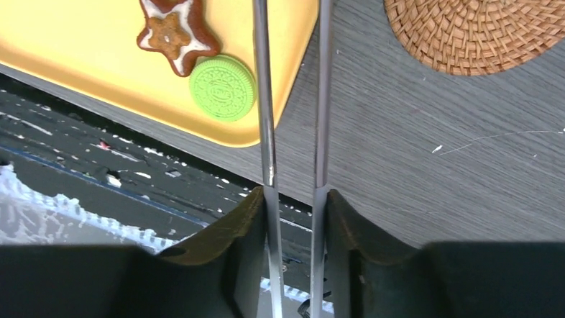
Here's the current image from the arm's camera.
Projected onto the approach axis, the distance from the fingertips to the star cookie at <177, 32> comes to 0.09 meters.
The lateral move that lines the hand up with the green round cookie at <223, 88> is 0.05 meters to the left.
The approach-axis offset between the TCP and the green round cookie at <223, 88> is 0.08 meters.
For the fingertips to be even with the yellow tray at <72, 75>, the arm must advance 0.10 meters.
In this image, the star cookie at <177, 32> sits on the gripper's left.
